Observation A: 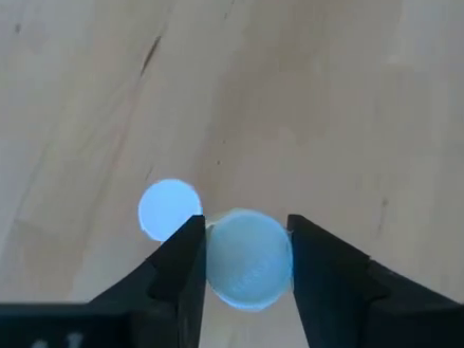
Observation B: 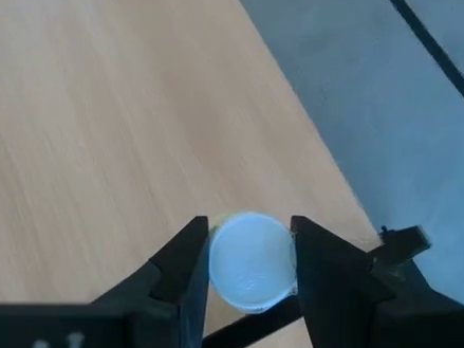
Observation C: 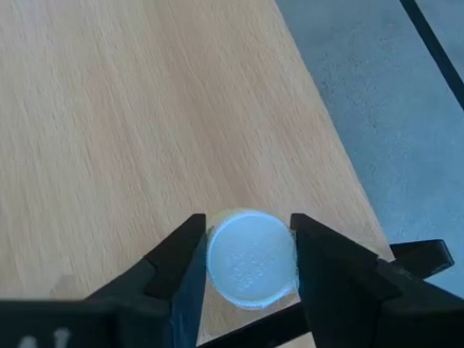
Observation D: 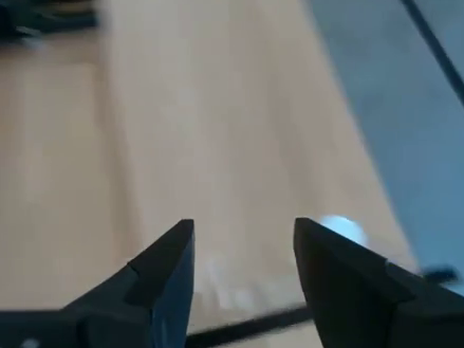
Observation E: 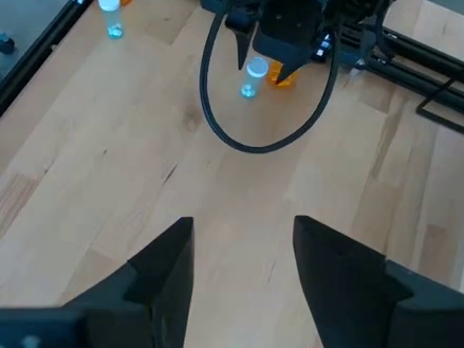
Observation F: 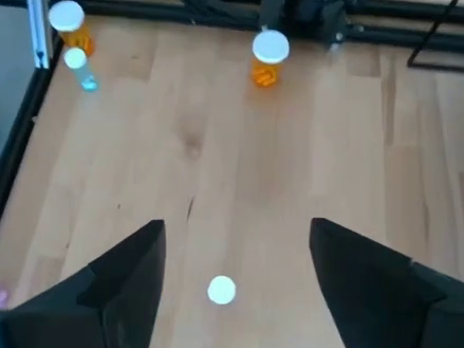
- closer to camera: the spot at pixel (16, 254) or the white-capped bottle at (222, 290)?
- the white-capped bottle at (222, 290)
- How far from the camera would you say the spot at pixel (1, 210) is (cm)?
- 41.8 centimeters
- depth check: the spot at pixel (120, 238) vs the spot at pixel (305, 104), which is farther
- the spot at pixel (305, 104)
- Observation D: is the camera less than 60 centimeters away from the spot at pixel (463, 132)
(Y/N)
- N
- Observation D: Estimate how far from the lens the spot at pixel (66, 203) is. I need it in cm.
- 38.8 centimeters
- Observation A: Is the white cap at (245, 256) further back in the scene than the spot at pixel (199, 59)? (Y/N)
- N
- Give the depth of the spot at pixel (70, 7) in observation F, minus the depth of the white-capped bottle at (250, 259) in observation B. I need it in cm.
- 34.9 centimeters
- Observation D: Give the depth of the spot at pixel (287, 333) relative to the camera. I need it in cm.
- 24.0 centimeters
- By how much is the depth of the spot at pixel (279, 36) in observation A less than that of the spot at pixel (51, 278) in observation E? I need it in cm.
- 15.0 centimeters
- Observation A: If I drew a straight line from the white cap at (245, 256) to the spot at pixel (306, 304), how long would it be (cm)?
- 2.0 centimeters
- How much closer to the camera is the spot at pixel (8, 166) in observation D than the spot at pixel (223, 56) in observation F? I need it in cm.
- 11.1 centimeters
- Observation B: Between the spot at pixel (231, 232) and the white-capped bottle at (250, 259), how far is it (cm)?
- 0.9 centimeters
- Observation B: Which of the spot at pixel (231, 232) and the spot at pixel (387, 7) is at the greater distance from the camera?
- the spot at pixel (387, 7)
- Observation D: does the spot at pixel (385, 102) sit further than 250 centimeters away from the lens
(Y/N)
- N
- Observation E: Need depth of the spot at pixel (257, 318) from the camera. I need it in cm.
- 39.5 centimeters
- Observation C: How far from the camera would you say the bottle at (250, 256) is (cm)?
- 9.4 centimeters
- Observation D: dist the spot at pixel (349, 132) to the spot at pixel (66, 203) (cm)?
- 31.6 centimeters
